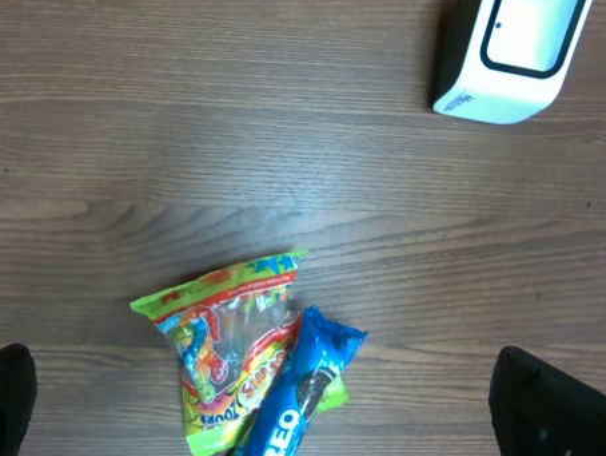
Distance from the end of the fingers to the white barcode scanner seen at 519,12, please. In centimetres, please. Estimated at 37.5 centimetres.
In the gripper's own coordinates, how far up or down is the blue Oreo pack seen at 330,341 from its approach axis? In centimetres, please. The gripper should go 16.7 centimetres down.
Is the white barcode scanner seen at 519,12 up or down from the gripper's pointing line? Shift up.
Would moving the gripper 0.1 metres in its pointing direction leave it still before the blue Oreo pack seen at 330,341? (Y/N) Y
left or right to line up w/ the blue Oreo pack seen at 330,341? Right, as far as I can tell.
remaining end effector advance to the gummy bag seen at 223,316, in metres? That'd be 0.191 metres.
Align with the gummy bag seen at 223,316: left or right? Left, I think.
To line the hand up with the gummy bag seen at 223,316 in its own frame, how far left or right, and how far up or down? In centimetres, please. Move 2.5 centimetres left and 14.0 centimetres down.
